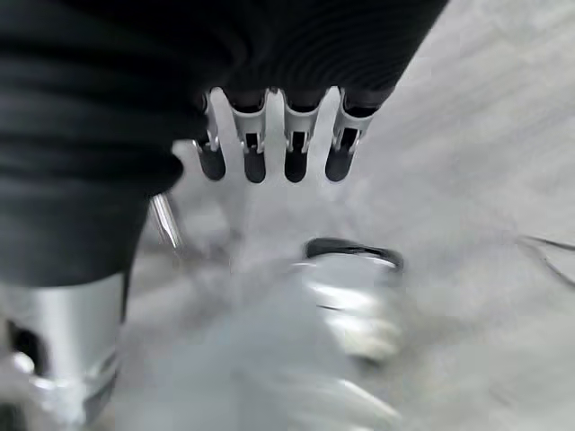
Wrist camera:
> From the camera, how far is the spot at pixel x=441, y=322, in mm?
556 mm
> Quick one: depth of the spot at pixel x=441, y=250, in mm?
571 mm
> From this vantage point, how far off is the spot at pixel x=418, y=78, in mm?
628 mm
